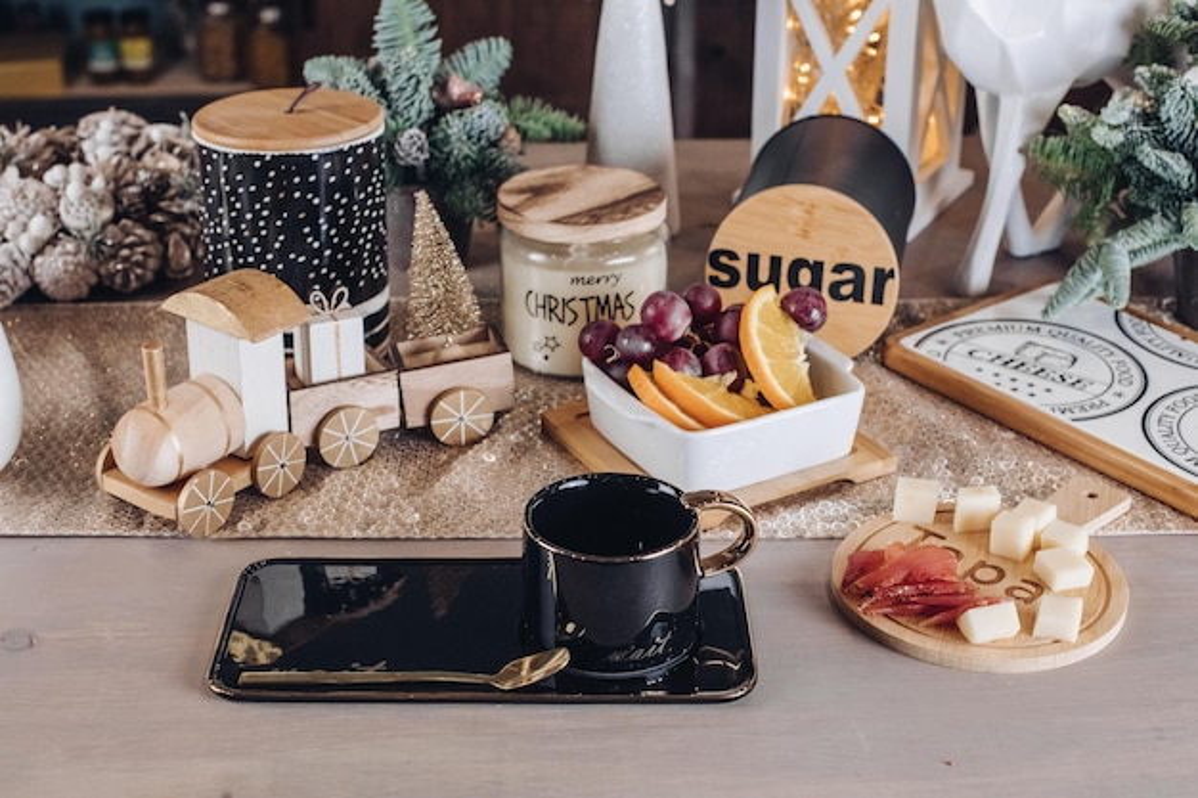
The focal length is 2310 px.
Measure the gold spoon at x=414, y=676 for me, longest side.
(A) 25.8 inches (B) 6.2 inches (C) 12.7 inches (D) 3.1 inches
B
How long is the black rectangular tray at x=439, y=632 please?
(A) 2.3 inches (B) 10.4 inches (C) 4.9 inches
B
